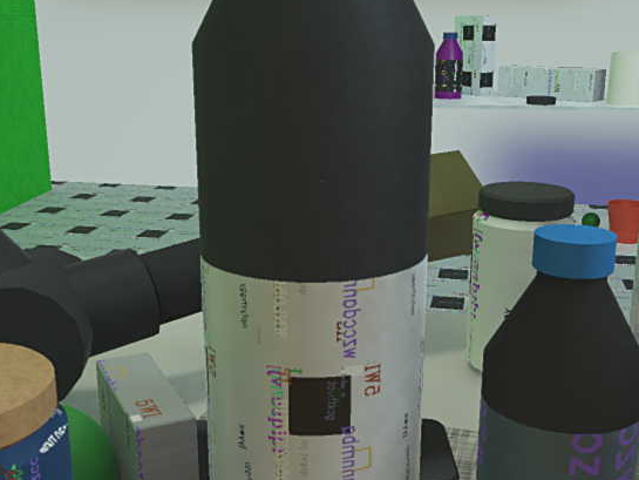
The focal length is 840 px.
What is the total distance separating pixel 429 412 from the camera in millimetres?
531

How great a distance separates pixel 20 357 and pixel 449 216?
0.375 meters

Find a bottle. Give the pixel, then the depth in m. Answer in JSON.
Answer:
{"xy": [558, 438], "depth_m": 0.300}

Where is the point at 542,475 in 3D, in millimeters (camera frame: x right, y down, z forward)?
(82, 87, 306)

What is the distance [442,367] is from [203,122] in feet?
1.172

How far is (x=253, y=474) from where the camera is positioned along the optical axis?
31.1 centimetres

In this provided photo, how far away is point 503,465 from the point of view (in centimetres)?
31.6

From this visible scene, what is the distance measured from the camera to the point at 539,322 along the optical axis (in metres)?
0.306

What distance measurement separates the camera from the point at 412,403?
0.320 m

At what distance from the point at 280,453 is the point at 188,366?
1.018 ft

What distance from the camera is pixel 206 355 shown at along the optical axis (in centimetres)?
32.3

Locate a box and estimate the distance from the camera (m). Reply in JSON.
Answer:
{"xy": [151, 459], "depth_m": 0.366}

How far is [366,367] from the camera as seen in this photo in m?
0.298

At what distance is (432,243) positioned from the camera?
624 millimetres

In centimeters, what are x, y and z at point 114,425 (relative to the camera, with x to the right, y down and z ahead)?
(-9.9, 8.9, 40.5)
